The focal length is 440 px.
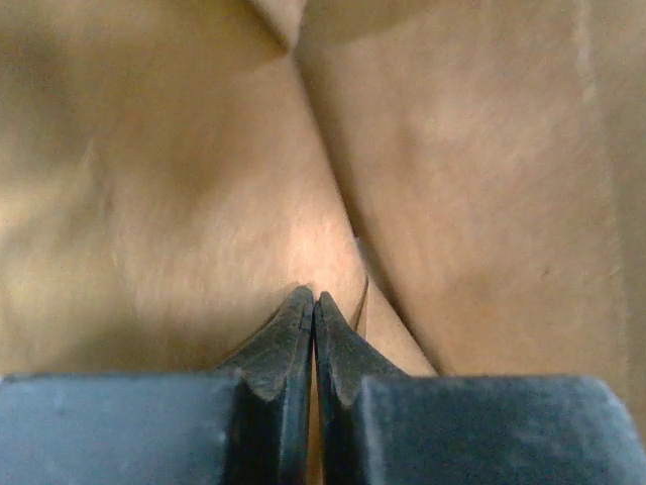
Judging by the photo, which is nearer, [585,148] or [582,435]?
[582,435]

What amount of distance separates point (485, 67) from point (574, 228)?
0.155 feet

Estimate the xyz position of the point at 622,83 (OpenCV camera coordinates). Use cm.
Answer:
(7.0, -3.7, 10.1)

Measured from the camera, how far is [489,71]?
110mm

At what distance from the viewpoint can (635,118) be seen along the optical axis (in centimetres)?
10.2

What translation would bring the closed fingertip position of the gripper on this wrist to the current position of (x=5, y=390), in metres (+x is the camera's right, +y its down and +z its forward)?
(-0.020, -0.008, -0.117)

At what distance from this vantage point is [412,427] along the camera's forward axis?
0.101 feet

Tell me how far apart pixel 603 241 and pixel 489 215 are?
0.028m

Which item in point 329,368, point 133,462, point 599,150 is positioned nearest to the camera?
point 133,462

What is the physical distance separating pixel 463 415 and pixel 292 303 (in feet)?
0.322

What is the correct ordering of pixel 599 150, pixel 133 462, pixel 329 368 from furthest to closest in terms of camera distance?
pixel 599 150 > pixel 329 368 > pixel 133 462

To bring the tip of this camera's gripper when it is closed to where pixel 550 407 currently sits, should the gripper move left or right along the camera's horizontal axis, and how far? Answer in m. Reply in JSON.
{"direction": "right", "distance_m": 0.020}

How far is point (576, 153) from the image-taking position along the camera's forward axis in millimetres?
108

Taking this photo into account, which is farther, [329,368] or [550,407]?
[329,368]

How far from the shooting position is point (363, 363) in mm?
84

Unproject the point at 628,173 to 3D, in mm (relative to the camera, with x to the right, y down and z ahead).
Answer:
(74, -17, 105)

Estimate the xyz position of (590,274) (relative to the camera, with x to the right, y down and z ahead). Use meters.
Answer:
(0.070, 0.008, 0.113)

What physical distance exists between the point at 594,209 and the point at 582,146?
0.053ft

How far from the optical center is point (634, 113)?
0.102 meters

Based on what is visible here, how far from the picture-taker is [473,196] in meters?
0.118

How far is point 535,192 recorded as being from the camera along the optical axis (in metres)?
0.113

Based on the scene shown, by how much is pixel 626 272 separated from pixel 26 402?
12.7 centimetres

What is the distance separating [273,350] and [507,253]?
0.227ft

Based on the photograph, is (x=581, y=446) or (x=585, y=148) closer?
(x=581, y=446)

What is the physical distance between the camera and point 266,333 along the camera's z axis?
0.100 meters

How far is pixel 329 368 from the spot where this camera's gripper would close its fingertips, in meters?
0.068
